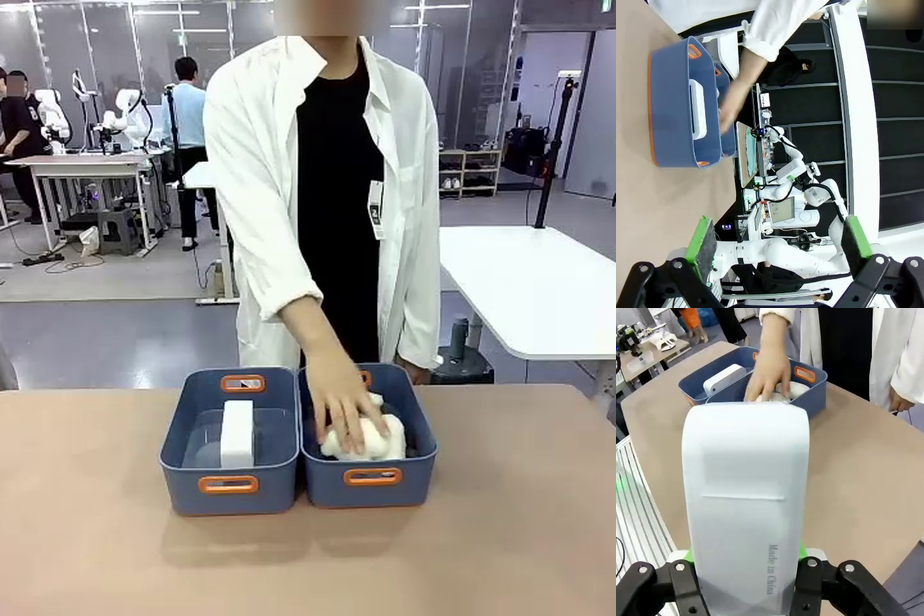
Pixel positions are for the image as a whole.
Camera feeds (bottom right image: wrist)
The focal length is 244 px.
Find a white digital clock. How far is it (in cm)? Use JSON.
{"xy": [746, 503], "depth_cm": 8.8}
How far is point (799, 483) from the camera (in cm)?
8.7
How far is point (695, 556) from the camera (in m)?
0.097
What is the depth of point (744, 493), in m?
0.087
